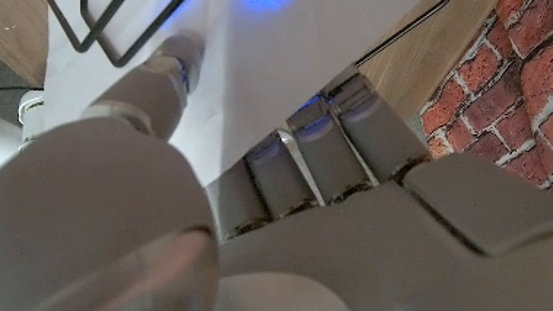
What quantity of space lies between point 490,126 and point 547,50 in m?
0.23

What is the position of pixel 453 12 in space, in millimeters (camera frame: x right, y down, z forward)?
(298, -223, 526)

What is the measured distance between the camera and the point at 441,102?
80.2 cm

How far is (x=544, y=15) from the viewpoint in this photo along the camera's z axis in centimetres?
45.6

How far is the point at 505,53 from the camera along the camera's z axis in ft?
1.84

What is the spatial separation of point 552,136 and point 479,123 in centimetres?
19.6

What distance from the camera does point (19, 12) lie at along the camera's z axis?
1.118ft

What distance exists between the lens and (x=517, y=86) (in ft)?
1.84

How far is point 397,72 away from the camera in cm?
64.7

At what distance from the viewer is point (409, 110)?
0.83 metres

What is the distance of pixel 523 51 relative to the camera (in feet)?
1.64

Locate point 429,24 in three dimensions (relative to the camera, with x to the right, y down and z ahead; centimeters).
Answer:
(26.4, -20.9, 53.9)

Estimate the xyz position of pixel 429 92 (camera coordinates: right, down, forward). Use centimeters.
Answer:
(37.3, -14.2, 77.2)

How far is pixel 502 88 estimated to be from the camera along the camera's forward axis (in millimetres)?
603
